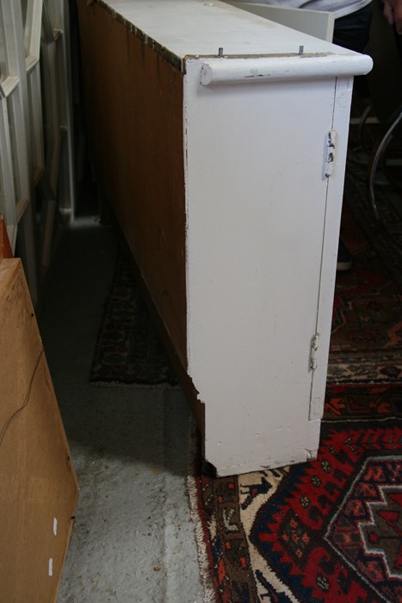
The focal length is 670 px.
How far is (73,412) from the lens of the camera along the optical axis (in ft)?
5.05

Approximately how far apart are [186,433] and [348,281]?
3.09 feet

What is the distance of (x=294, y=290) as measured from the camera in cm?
121

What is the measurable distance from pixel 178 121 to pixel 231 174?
119mm

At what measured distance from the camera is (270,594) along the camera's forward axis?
3.59ft

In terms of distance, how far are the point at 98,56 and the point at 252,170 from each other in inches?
40.1

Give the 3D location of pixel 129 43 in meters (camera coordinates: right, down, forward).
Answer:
(-0.15, -0.54, 1.39)

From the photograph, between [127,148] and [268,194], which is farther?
[127,148]

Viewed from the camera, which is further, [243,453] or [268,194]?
[243,453]

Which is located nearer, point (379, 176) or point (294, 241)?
point (294, 241)

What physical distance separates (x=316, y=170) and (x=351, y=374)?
73cm

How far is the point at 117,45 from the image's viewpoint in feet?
5.08

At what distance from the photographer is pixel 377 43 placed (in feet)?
8.16

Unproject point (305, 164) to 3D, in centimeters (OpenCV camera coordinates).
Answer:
(17, -23, 110)

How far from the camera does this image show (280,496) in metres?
1.30

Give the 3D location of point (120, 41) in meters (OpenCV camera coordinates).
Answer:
(-0.18, -0.59, 1.51)

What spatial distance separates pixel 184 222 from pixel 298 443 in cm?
54

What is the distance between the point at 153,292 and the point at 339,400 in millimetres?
511

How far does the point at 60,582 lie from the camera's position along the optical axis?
1.12m

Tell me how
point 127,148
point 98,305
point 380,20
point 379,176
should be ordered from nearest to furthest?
1. point 127,148
2. point 98,305
3. point 380,20
4. point 379,176

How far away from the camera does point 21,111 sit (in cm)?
159

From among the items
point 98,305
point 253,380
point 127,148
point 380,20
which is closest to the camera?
point 253,380

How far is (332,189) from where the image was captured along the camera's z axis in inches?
44.6
